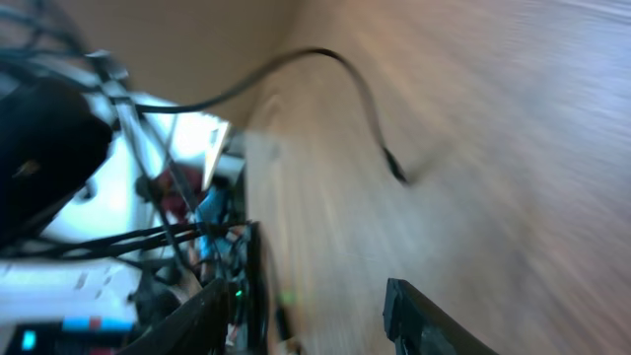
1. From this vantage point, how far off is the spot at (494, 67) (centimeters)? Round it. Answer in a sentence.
In this image, the depth of the spot at (494, 67) is roughly 20cm.
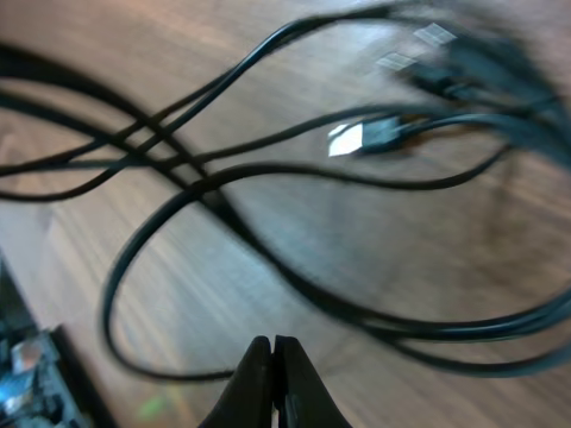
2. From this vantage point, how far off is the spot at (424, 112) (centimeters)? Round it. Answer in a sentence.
In this image, the depth of the spot at (424, 112) is roughly 15cm.
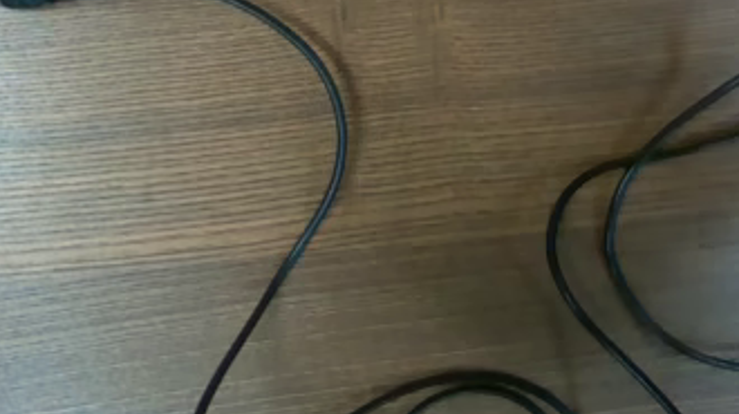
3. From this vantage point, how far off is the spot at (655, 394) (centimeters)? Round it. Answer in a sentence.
In this image, the depth of the spot at (655, 394) is roughly 31cm.
